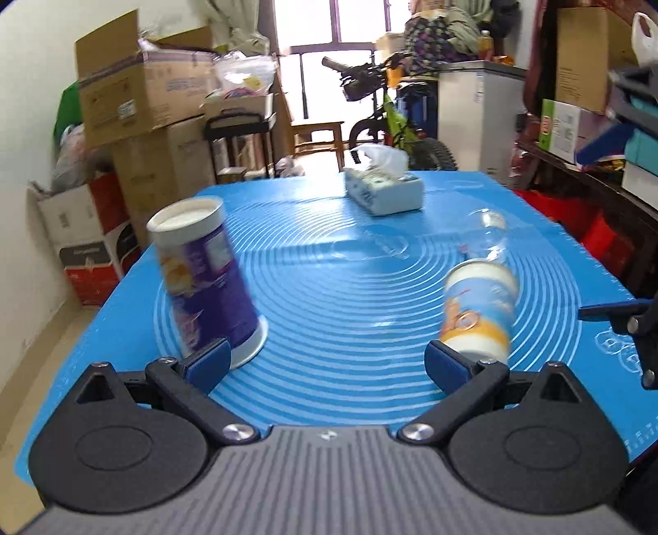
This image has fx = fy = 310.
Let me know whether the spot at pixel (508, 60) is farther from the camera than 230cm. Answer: No
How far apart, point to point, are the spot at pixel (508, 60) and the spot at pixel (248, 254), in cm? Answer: approx 161.5cm
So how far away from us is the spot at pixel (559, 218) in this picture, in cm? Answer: Its depth is about 87.8cm.
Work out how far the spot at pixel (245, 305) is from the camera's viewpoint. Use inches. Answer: I'd say 8.9in.
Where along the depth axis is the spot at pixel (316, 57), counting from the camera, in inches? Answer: Estimated at 97.7in.
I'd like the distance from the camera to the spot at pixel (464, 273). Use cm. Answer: It's about 22.4cm away.
